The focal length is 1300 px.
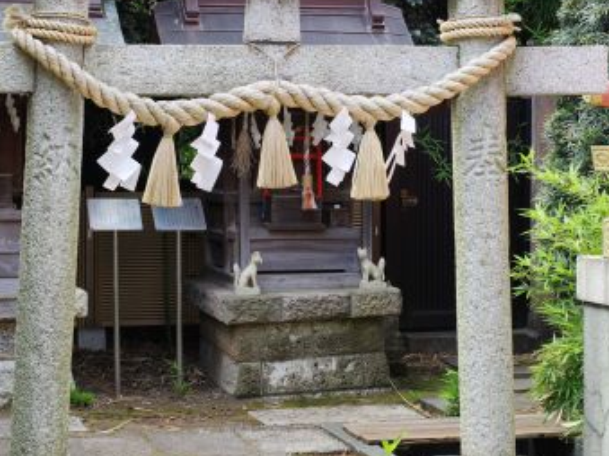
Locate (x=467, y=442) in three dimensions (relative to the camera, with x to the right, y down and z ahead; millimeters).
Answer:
(765, 1005, 6102)

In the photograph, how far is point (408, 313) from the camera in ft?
45.5

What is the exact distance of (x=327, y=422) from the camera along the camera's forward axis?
32.9ft

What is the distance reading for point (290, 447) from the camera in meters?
9.05

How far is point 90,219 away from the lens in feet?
36.7

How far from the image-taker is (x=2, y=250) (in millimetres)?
10857

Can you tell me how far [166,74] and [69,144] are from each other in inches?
21.4

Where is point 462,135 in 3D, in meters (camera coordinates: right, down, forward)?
(0.75, -0.44, 6.14)

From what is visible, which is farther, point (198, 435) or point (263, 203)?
point (263, 203)

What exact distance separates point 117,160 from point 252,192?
231 inches

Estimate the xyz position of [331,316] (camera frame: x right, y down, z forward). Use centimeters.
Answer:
(23, 77, 1123)

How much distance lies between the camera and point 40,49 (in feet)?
18.0

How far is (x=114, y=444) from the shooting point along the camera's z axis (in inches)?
361

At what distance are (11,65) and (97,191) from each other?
751 centimetres

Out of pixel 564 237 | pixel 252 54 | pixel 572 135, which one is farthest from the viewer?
pixel 572 135

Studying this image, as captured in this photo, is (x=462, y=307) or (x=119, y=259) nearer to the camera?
(x=462, y=307)

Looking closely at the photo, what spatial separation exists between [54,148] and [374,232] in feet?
26.2

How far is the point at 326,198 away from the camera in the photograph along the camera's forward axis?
11.8 m

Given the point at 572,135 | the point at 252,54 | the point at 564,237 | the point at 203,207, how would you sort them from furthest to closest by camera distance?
1. the point at 203,207
2. the point at 572,135
3. the point at 564,237
4. the point at 252,54

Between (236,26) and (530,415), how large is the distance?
424cm

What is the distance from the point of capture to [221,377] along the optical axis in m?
11.5

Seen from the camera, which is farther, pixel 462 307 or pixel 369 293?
pixel 369 293

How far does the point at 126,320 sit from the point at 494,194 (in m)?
7.48
